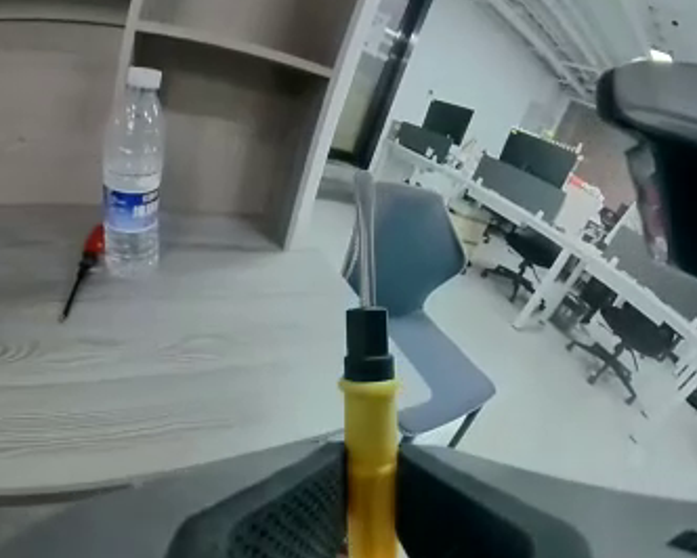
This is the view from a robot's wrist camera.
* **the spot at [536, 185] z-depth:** 1.99 m
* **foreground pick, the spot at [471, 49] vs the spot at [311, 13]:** The spot at [311, 13]
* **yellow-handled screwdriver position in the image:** [370, 426]
